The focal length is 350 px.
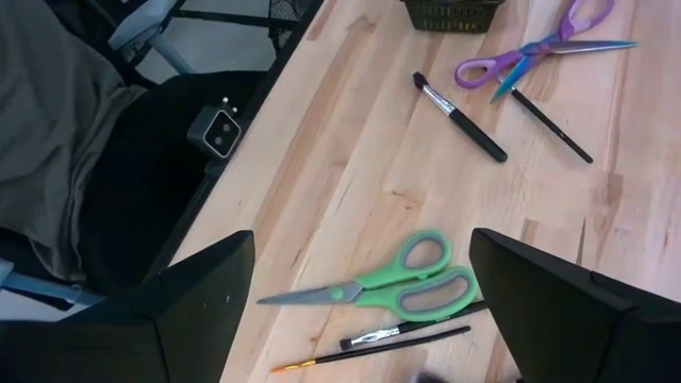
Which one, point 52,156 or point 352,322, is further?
point 52,156

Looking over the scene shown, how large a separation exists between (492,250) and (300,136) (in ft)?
1.041

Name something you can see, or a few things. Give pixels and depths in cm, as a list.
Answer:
- green-handled scissors (394,286): 29.3 cm
- purple-handled scissors (532,48): 36.7 cm

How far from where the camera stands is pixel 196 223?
381 millimetres

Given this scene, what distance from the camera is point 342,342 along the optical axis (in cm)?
28.9

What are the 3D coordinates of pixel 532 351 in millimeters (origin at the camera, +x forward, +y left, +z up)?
(87, -49, -41)

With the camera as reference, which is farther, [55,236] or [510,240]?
[55,236]

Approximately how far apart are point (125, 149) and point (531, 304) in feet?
2.429

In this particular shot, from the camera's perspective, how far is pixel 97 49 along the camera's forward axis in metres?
0.793

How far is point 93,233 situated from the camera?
2.041 feet

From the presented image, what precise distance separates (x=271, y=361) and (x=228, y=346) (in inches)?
9.41

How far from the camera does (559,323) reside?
0.077 meters

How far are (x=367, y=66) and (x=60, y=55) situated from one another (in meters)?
0.578

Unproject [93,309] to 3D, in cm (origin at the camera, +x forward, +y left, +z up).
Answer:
(6.1, 4.4, -2.1)

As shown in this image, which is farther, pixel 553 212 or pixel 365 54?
pixel 365 54

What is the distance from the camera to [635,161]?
11.83 inches

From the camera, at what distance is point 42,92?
1.913ft

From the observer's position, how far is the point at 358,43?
442 millimetres
